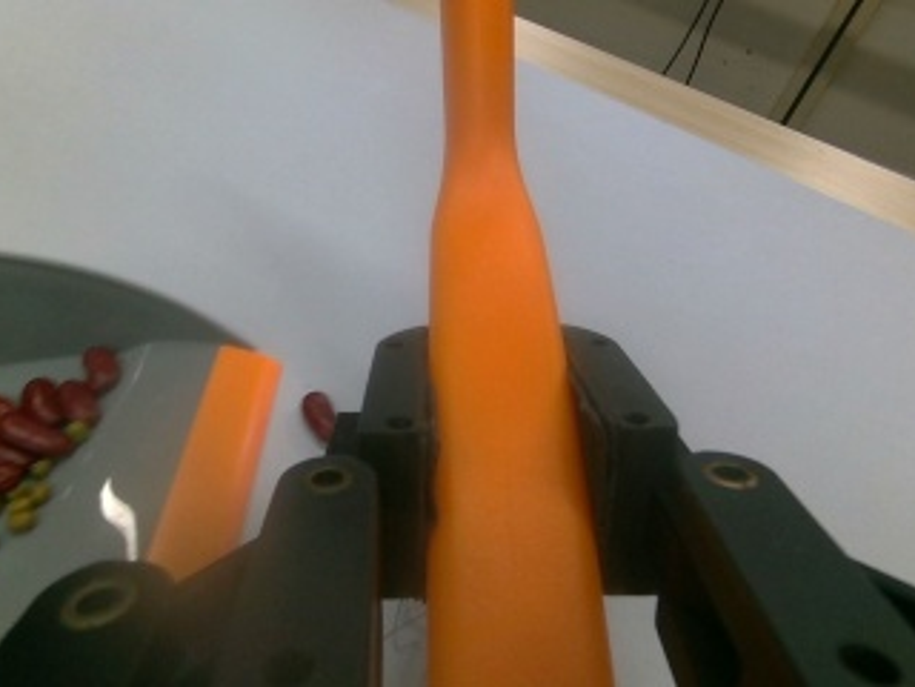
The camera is fourteen centimetres above the table.
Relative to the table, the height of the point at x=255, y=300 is zero centimetres.
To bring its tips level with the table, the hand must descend five centimetres.
